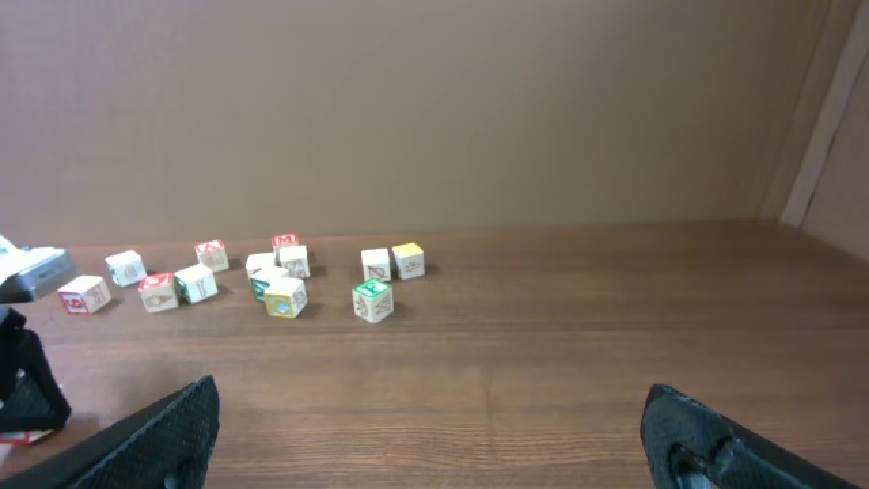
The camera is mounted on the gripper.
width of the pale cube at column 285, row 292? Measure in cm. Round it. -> 4 cm
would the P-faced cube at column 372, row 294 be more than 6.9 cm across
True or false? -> false
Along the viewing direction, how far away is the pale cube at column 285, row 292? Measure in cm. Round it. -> Somewhere near 44 cm.
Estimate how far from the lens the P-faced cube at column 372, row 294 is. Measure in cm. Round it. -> It's 43 cm away.
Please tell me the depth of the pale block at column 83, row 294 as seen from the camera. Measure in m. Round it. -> Its depth is about 0.46 m.
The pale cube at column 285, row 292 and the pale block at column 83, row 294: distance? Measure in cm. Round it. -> ~22 cm
